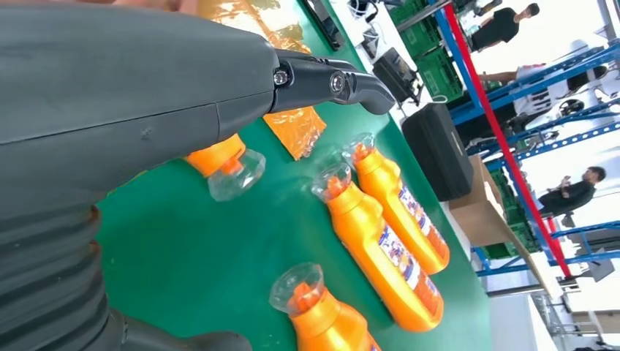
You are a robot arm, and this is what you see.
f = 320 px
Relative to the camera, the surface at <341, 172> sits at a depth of 445mm.
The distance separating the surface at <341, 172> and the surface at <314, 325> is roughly 206mm.
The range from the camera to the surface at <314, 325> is 316mm.
